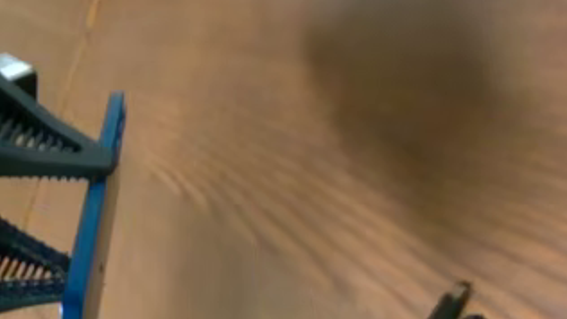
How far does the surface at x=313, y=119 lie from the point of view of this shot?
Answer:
43.8 centimetres
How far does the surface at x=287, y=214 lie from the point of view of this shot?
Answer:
43.0 centimetres
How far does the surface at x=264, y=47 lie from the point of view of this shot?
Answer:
51.5 centimetres
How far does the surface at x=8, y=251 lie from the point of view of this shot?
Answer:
30.0 centimetres
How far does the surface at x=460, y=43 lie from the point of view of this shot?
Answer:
35.3 centimetres
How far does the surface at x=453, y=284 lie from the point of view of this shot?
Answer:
31.3 centimetres
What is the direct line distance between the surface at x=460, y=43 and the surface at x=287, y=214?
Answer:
16.7 centimetres
